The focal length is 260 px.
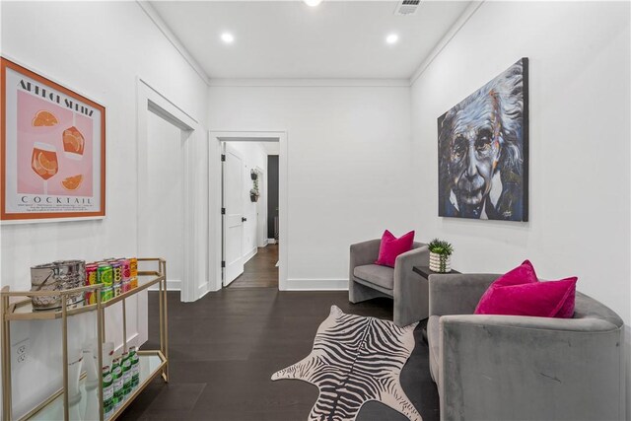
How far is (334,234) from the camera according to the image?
3.64m

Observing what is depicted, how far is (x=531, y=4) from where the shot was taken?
166 centimetres

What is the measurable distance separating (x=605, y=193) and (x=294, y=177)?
2.90 metres

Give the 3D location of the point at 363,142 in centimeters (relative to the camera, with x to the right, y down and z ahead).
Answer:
(66, -93, 363)

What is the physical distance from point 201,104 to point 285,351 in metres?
3.02

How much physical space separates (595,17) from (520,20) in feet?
1.92

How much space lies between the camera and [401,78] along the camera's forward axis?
358cm

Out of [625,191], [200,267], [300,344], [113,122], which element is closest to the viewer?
[625,191]

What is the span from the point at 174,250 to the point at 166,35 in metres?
2.42

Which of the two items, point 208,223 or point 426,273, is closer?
point 426,273

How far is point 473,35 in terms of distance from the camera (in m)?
2.26

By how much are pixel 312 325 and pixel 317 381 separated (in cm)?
79

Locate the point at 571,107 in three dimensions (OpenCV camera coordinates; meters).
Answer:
(1.36, -0.54, 1.41)

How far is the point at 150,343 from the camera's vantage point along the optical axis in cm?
226

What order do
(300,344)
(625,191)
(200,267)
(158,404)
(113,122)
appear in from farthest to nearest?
(200,267), (300,344), (113,122), (158,404), (625,191)

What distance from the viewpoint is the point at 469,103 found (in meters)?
2.23

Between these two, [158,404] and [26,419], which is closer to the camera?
[26,419]

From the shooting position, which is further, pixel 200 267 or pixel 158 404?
pixel 200 267

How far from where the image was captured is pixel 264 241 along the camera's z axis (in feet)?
25.2

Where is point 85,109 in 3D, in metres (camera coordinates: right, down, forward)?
(-1.39, -0.61, 1.60)

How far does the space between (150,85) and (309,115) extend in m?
1.89

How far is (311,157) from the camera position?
11.8ft

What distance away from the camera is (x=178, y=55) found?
2777 mm
